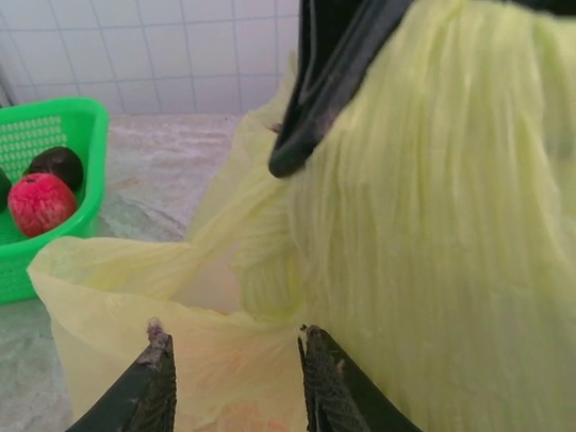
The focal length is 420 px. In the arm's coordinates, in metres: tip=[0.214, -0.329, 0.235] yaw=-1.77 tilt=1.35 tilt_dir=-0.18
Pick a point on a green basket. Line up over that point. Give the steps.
Green basket: pixel (1, 263)
Where the gripper would land: below the picture
Offset right in the picture ≈ -0.212 m
Offset up in the picture ≈ 0.183 m
Picture right, in the arm's axes = (cos(yaw), sin(yaw)) = (cos(-1.77), sin(-1.77)) = (-0.198, -0.980)
Picture up, in the arm's axes = (-sin(yaw), cos(yaw)) = (0.980, -0.198)
Move = offset right * picture right + offset up * picture up = -0.212 * (-0.198, -0.980) + 0.183 * (0.980, -0.198) = (0.221, 0.172) m
New position = tip + move = (0.214, -0.329) + (0.221, 0.172) = (0.435, -0.157) m
Distance to move = sqrt(0.221^2 + 0.172^2) = 0.280 m
Lined up already (within 0.02 m)? 0.280 >= 0.02, so no
